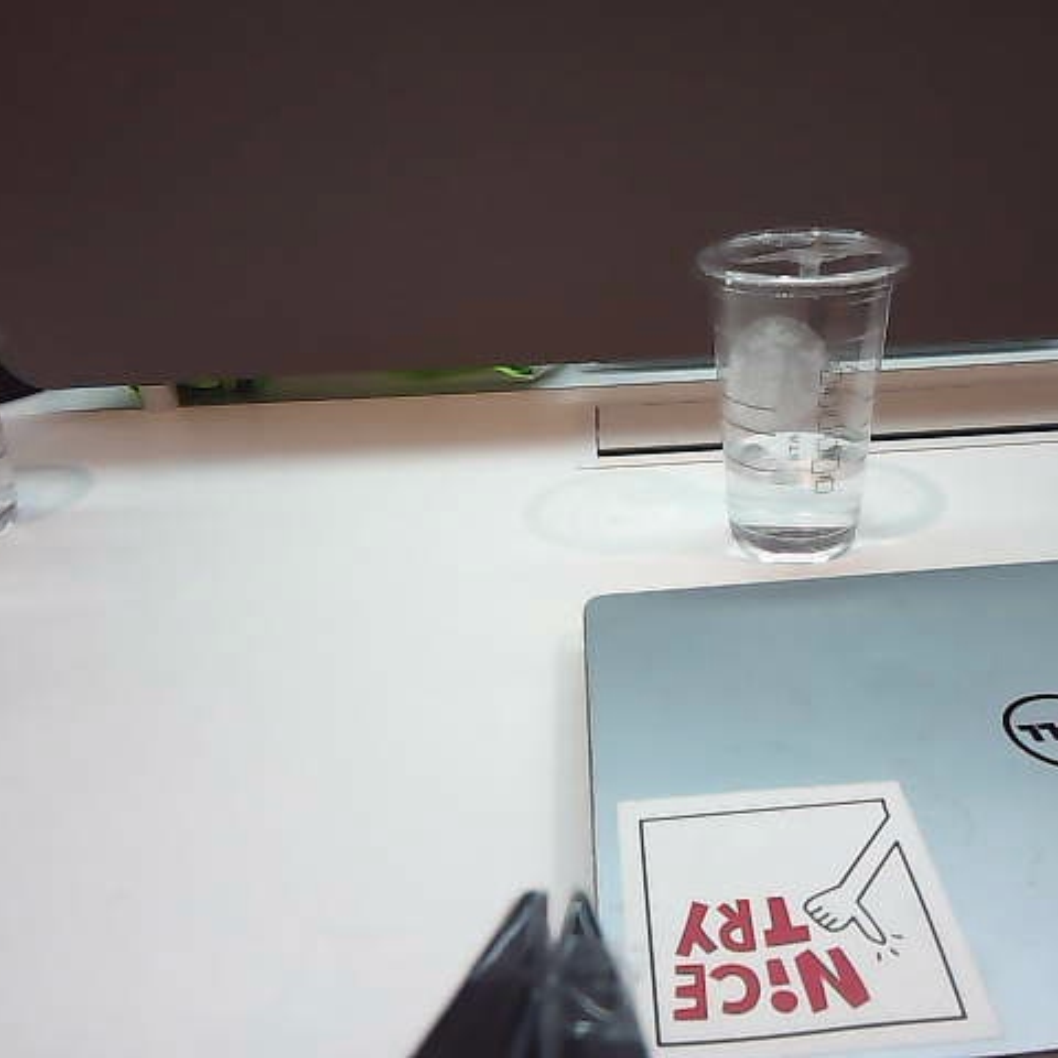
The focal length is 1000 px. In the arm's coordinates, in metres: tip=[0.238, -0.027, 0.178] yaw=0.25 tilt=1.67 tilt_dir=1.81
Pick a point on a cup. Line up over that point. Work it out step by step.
Cup: at (801, 397)
Spot straight below the gripper: below the image
Error right in the image ≈ 0.071 m
Error up in the image ≈ 0.364 m
Image right, in the arm's axes = (cos(yaw), sin(yaw)) = (cos(0.25), sin(0.25)) = (0.969, 0.247)
Image up, in the arm's axes = (-sin(yaw), cos(yaw)) = (-0.247, 0.969)
Move = error right × image right + error up × image up = 0.071 × (0.969, 0.247) + 0.364 × (-0.247, 0.969) = (-0.021, 0.370) m
New position = tip + move = (0.238, -0.027) + (-0.021, 0.370) = (0.217, 0.343) m
Length of the move = √((-0.021)² + 0.370²) = 0.371 m
Lined up already (within 0.02 m)? 0.371 ≥ 0.02, so no
